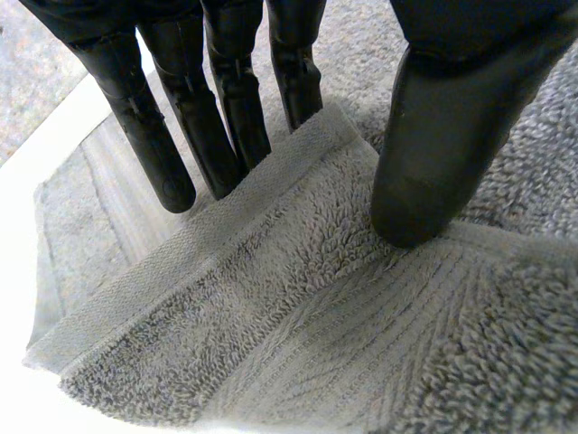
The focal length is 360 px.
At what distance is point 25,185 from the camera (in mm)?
438

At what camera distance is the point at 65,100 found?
0.513 meters

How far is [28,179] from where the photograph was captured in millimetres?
444

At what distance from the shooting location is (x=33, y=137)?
497 mm

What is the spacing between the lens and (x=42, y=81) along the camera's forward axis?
1.620 feet

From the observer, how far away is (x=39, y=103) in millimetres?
500

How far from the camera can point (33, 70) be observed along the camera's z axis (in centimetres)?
48.3
